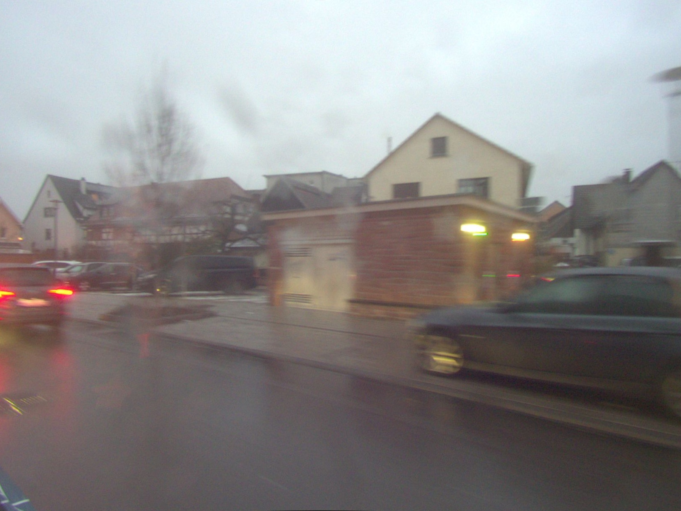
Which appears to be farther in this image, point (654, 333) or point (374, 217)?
point (374, 217)

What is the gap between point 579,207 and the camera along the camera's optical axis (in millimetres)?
47651

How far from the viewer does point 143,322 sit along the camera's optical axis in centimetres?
1044

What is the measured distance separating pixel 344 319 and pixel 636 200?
116 feet

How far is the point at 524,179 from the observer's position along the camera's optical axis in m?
23.2

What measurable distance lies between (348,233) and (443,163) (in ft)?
47.8

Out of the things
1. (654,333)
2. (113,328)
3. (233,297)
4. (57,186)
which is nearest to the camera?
(654,333)

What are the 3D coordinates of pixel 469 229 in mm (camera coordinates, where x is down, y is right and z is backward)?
(-584, 3034, -10115)

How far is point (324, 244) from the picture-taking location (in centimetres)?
1266

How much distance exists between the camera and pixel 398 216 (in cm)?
1118

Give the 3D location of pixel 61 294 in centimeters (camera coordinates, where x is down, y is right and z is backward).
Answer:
(80, -584, -864)

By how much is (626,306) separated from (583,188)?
52.2m

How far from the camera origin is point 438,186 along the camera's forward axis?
2490cm

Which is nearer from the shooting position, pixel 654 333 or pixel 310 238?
pixel 654 333

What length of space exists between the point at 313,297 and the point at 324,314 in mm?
825

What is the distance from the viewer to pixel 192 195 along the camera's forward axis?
12276 mm

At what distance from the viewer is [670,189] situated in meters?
35.6

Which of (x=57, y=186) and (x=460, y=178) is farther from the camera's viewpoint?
(x=57, y=186)

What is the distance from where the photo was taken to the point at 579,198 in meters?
48.7

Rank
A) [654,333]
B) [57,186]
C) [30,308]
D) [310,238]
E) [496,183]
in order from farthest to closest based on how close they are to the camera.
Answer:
[57,186], [496,183], [310,238], [30,308], [654,333]

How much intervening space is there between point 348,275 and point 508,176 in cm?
1507

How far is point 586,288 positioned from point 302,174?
43.3m

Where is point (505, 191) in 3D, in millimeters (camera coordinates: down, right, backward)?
(-3383, 8959, -23436)
